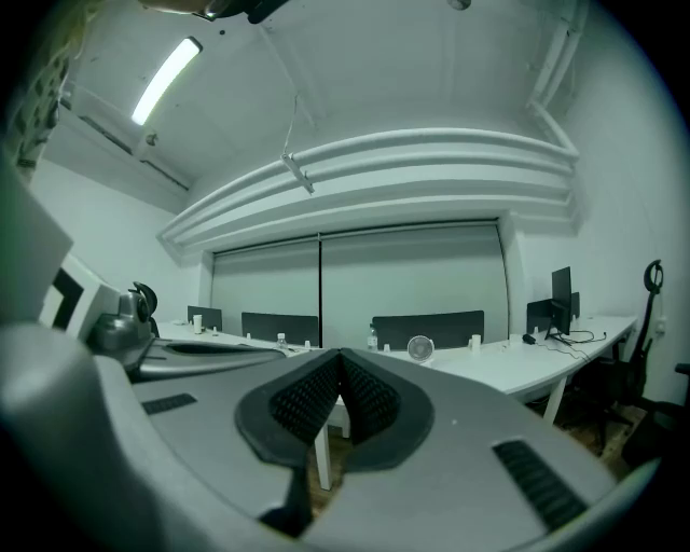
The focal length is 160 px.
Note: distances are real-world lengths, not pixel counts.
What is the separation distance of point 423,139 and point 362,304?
4.236ft

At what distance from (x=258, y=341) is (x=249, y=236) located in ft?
3.66

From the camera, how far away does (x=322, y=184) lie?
4.479 feet

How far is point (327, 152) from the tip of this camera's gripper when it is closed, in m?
1.11

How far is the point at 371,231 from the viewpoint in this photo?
146.9cm

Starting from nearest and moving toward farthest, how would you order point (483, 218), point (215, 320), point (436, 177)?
point (436, 177) → point (483, 218) → point (215, 320)

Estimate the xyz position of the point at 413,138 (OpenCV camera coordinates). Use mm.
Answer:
(401, -778, 747)

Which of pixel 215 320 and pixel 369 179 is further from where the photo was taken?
pixel 215 320

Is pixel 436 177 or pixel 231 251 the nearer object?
pixel 436 177

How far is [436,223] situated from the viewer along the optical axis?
131.9cm

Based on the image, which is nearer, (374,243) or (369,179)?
(369,179)

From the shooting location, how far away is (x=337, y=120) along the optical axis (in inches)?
59.09

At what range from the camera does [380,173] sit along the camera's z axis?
1.24 meters

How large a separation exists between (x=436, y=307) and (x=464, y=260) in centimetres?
48.7

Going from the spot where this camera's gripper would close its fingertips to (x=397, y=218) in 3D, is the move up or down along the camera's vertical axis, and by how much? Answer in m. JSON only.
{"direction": "up", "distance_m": 0.510}

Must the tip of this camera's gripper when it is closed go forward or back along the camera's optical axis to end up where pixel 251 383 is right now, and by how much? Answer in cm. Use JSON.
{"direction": "back", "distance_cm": 5.2}

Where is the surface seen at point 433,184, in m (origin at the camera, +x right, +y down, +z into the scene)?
(0.734, -0.716, 1.145)

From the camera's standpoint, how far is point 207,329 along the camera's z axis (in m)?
1.48

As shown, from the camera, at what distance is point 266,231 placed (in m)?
1.58

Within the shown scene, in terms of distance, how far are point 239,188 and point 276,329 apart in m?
1.21

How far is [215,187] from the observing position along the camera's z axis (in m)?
1.90

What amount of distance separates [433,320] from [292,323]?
3.442 feet

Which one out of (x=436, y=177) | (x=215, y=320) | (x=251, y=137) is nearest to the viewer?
(x=436, y=177)

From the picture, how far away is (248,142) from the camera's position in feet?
5.82

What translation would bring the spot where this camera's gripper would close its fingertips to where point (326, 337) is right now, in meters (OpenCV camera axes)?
(-0.165, 0.562, 1.341)

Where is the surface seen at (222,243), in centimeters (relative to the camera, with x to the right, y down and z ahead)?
(-155.9, -37.0, 178.2)

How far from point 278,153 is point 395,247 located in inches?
69.39
